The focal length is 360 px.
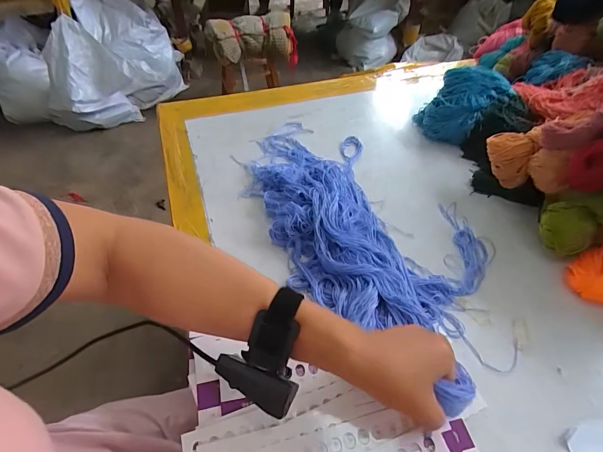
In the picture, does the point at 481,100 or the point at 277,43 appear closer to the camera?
the point at 481,100

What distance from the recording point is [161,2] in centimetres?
222.5

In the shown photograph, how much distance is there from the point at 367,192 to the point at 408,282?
192mm

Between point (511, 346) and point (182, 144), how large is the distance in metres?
0.59

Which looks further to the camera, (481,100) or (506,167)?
(481,100)

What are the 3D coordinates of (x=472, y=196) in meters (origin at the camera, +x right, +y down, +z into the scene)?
(0.268, -0.047, 0.559)

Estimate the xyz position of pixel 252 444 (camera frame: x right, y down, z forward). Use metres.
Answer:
(-0.043, 0.192, 0.313)

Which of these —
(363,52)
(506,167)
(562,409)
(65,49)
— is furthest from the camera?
(363,52)

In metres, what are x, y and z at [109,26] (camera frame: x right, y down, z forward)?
(-1.014, -1.053, 1.874)

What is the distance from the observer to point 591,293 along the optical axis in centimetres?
42.6

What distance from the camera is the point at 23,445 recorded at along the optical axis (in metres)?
0.19

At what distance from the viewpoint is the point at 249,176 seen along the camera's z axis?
0.59m

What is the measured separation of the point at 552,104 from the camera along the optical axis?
587 millimetres

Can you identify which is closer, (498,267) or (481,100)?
(498,267)

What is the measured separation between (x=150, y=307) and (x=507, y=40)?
1.01 meters

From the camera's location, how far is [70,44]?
5.187 feet

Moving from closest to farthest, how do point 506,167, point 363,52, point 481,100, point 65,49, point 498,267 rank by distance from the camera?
point 498,267 < point 506,167 < point 481,100 < point 65,49 < point 363,52

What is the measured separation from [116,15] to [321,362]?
225.4cm

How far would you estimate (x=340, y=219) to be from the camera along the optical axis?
1.521 ft

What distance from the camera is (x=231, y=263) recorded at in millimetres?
299

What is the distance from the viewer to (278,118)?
2.317 feet

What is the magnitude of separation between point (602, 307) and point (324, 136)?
0.48 m

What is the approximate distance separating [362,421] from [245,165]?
0.42 m
